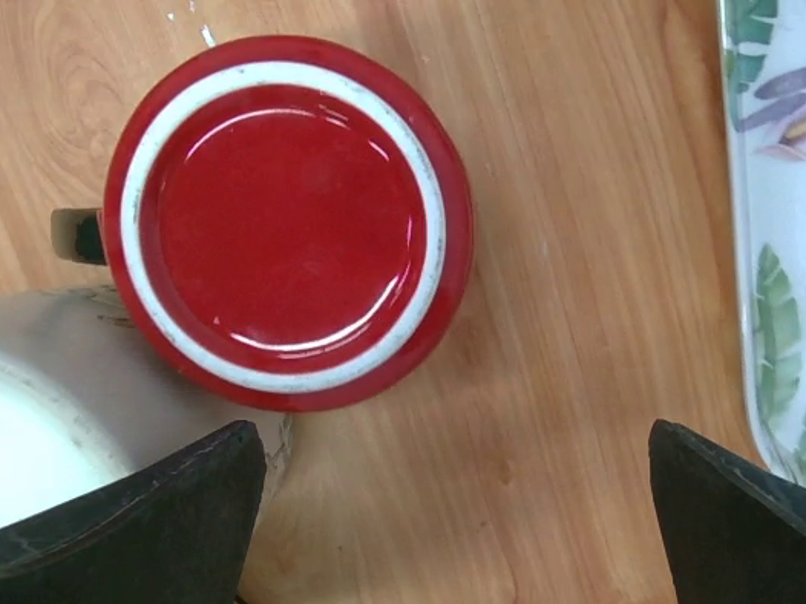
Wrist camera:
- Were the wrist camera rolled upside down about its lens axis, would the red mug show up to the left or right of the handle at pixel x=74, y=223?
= left
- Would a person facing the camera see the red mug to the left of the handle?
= yes
